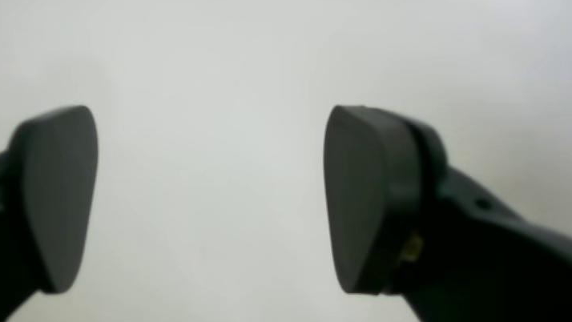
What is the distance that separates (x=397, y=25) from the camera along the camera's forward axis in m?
0.289

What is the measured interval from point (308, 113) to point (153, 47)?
0.368 feet

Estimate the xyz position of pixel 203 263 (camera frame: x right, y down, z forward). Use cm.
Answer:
(-5.1, 6.2, 26.1)

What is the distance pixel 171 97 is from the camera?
0.277m

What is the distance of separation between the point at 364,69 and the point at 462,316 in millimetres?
222

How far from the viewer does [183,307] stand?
256 mm

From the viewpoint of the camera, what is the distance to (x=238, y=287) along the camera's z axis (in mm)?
259

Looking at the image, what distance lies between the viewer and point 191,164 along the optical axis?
0.271 m

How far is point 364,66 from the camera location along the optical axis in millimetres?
284

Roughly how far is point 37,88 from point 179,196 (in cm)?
12.2

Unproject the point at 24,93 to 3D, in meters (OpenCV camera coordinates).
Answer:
(-0.175, -0.045, 0.269)

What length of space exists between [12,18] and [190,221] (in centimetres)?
19.1

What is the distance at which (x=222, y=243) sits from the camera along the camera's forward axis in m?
0.263

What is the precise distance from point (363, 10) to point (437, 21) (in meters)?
0.046

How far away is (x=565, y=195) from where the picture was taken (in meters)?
0.276

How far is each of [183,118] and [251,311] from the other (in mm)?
127

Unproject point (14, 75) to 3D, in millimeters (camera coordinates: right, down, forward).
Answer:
(-184, -58, 271)

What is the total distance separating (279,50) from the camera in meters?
0.284
